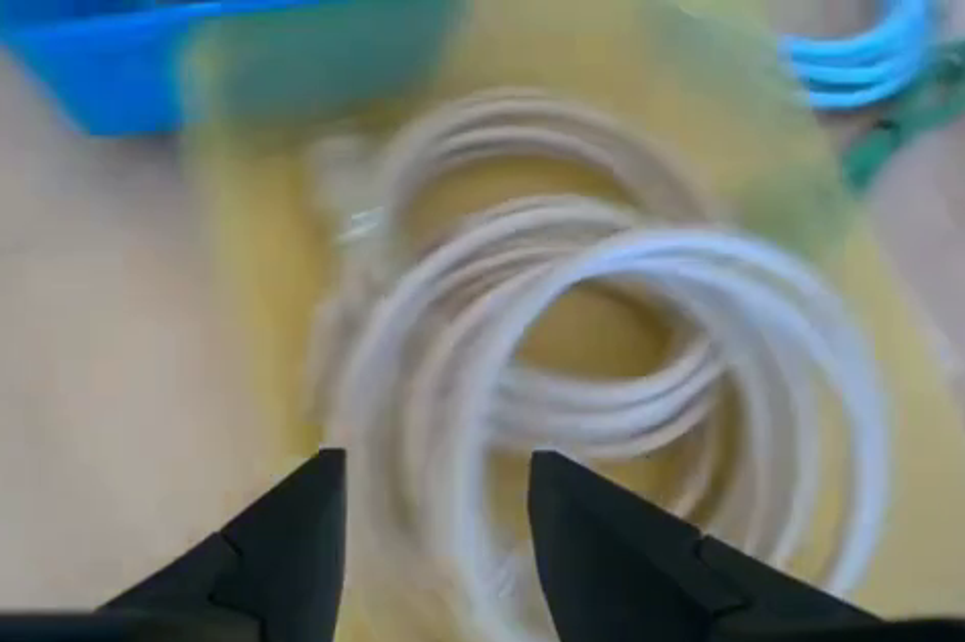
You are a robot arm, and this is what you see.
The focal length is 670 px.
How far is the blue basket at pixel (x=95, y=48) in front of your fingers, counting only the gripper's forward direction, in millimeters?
approximately 120 millimeters
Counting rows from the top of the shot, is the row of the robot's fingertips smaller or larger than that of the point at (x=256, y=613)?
smaller
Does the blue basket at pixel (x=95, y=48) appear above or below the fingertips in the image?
above
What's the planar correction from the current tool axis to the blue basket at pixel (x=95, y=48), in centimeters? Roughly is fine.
left: 10 centimeters / up: 7 centimeters
